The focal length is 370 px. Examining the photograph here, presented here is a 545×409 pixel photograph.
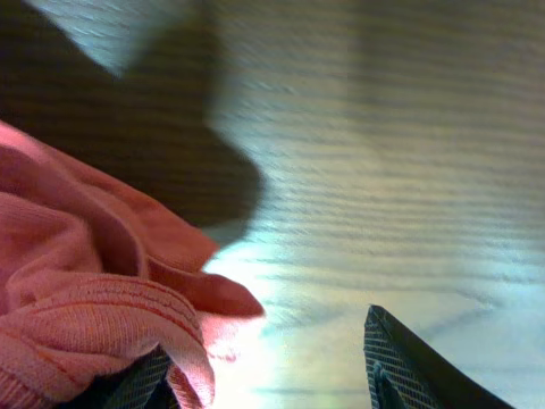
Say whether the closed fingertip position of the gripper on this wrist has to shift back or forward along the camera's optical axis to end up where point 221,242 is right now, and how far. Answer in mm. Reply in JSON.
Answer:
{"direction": "forward", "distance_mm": 48}

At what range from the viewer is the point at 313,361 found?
0.190m

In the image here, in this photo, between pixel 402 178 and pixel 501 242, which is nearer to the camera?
pixel 402 178

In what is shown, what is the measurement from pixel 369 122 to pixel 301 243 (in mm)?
54

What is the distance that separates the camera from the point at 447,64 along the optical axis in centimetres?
11.9

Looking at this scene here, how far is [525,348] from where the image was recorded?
21.3 cm

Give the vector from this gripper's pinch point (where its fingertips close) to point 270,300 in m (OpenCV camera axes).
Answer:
(0.000, 0.008, 0.068)

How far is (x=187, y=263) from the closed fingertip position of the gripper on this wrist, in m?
0.046

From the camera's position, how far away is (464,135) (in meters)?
0.134

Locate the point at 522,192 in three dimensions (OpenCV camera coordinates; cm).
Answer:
(10.4, -0.5, 15.2)

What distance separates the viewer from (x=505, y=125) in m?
0.134

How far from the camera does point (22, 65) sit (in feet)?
0.333

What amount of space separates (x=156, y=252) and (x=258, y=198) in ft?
0.132

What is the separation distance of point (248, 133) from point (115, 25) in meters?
0.049

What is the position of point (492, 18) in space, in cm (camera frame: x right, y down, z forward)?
(6.9, -5.8, 11.4)

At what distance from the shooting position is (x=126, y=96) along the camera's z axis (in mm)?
110

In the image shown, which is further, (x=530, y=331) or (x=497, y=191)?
(x=530, y=331)

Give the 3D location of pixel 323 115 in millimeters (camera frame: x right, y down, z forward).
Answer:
(17, -30, 122)

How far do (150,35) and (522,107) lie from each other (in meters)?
0.128

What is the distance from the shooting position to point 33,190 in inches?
4.32

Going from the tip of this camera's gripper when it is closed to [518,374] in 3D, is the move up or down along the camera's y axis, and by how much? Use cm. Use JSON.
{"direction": "down", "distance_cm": 7.1}

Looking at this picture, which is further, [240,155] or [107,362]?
[240,155]

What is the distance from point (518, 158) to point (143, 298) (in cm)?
14.4

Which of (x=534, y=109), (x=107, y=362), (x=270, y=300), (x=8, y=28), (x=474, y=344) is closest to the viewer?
(x=107, y=362)

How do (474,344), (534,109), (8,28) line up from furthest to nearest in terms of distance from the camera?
(474,344)
(534,109)
(8,28)

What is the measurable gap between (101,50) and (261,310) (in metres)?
0.113

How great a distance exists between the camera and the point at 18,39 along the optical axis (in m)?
0.098
